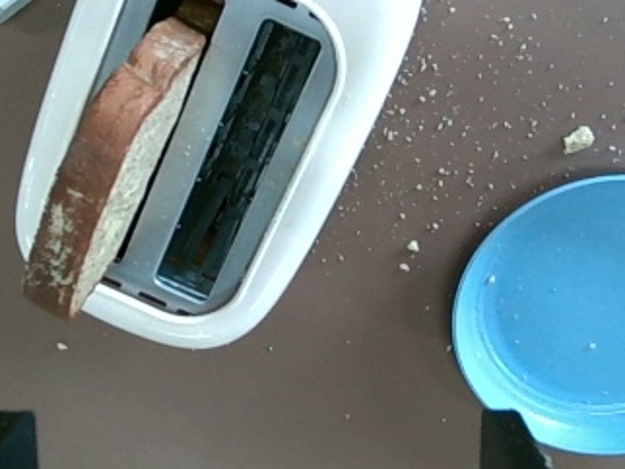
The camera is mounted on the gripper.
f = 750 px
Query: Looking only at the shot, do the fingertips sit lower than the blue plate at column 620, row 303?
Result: Yes.
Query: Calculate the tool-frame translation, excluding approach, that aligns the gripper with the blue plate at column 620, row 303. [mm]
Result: You'd move 209 mm right and 69 mm down.
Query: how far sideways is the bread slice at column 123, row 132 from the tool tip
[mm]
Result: 49 mm left.
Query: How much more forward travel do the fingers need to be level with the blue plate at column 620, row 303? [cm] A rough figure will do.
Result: Around 31 cm to go.
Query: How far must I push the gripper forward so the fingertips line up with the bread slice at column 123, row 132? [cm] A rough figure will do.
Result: The bread slice at column 123, row 132 is 8 cm ahead.
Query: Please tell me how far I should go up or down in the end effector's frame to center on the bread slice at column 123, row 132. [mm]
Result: You'd move 58 mm up.
